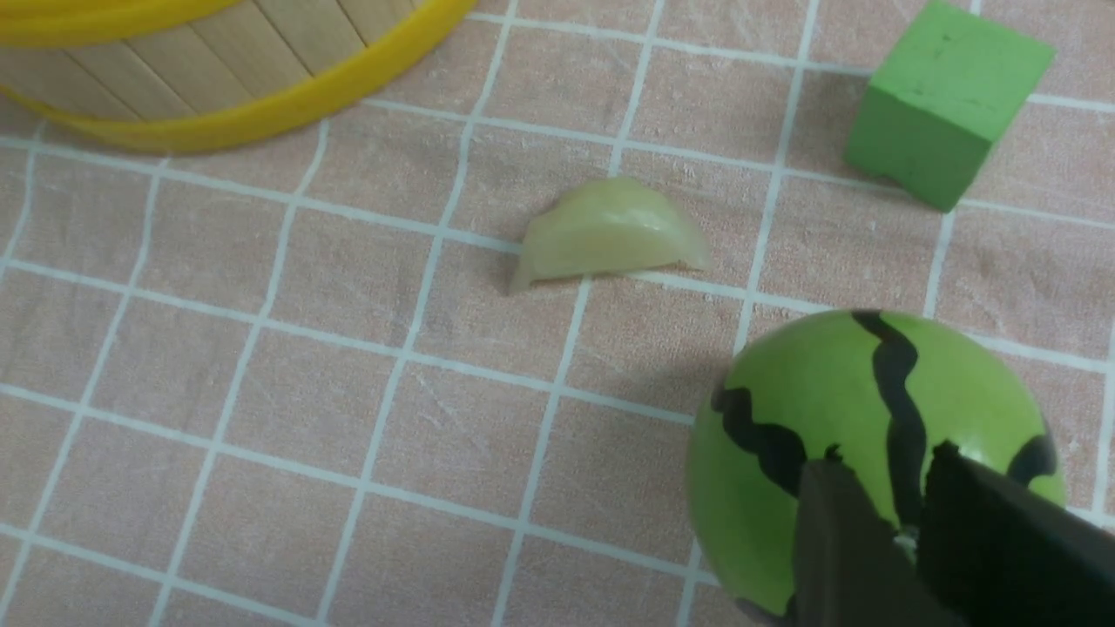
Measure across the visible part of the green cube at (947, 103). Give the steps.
True size ~ 3.5 cm
Edges: (884, 61), (999, 138)
Size in the image = sqrt((999 - 884)**2 + (138 - 61)**2) = 138 px
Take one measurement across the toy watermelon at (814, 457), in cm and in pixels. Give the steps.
True size ~ 7.1 cm
Edges: (690, 506), (1018, 378)
Size in the image = sqrt((1018 - 690)**2 + (506 - 378)**2) = 352 px
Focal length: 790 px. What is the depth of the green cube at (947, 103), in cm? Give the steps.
Distance from the camera = focal length * true size / size in the image = 790 * 3.5 / 138 = 20.0 cm
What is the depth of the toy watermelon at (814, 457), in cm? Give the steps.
Distance from the camera = focal length * true size / size in the image = 790 * 7.1 / 352 = 15.9 cm
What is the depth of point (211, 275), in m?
0.255
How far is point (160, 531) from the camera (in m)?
0.235
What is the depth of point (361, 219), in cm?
25.3
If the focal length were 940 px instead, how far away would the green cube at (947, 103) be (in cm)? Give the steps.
Distance from the camera = focal length * true size / size in the image = 940 * 3.5 / 138 = 23.8 cm
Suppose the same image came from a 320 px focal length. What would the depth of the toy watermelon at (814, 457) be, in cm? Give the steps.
Distance from the camera = focal length * true size / size in the image = 320 * 7.1 / 352 = 6.5 cm
